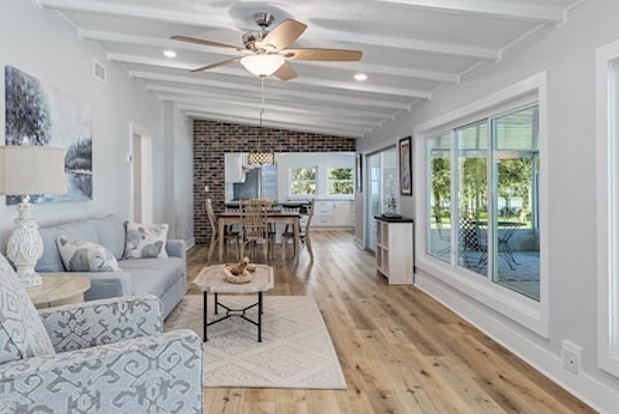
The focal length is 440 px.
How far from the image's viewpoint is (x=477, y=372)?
3017 mm

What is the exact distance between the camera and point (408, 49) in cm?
353

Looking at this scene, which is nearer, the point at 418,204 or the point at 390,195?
the point at 418,204

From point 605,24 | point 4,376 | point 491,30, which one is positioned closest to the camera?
point 4,376

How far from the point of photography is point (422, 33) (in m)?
3.29

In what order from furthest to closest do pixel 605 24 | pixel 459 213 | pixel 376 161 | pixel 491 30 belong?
pixel 376 161 > pixel 459 213 > pixel 491 30 > pixel 605 24

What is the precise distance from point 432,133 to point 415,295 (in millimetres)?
1868

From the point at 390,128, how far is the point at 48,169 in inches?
217

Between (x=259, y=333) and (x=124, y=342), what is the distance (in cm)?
203

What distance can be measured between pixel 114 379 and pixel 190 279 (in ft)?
14.4

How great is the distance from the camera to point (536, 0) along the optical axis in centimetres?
266

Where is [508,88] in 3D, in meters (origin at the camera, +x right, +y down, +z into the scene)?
(1.46, -0.89, 3.41)

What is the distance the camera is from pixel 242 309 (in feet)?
13.8

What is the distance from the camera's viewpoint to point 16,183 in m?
2.08

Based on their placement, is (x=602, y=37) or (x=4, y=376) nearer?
(x=4, y=376)

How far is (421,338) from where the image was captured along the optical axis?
3.63 m

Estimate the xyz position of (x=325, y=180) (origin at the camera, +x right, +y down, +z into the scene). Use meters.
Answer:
(0.38, -0.70, 11.64)

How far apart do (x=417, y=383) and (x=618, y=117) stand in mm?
1827

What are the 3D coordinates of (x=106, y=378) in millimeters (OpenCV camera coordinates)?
(-644, 539, 1342)

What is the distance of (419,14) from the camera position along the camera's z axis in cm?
296

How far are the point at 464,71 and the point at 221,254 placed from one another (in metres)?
4.68

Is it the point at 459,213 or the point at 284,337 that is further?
the point at 459,213

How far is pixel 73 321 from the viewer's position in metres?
1.81
